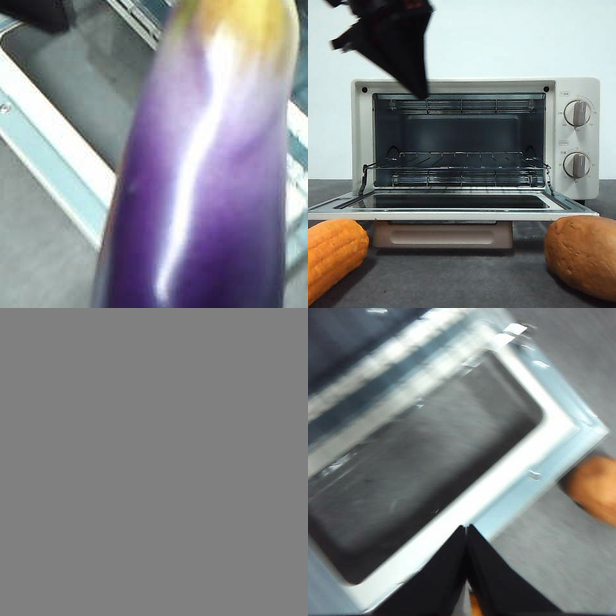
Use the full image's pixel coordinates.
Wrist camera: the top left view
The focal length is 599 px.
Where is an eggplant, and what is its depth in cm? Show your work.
Pixel: (203, 227)
Opposite edges: (114, 200), (283, 208)
Size in pixels = sqrt((283 - 114)**2 + (208 - 200)**2) = 169 px
Real size ~ 2.7 cm
Distance from the camera = focal length * real size / size in pixels = 599 * 2.7 / 169 = 9.6 cm
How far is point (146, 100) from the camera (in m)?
0.095
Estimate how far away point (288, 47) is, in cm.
9.4
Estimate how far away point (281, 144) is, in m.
0.095
